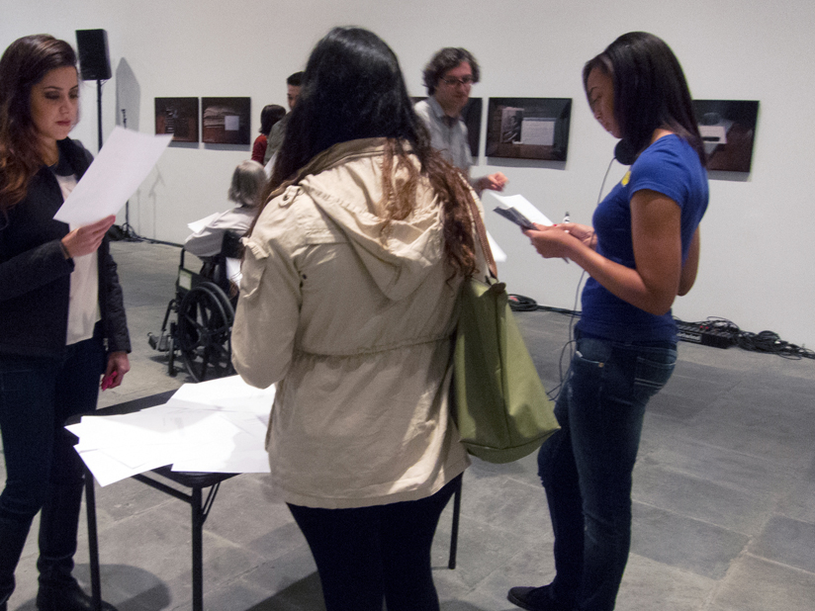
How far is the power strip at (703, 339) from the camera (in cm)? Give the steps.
Endpoints: (677, 336), (736, 341)
True size ≈ 39.4 cm
Size in pixels = √((736 − 677)² + (341 − 336)²) = 59 px
Focal length ≈ 780 px
Depth = focal length × true size ÷ size in pixels = 780 × 39.4 ÷ 59 = 520.9 cm
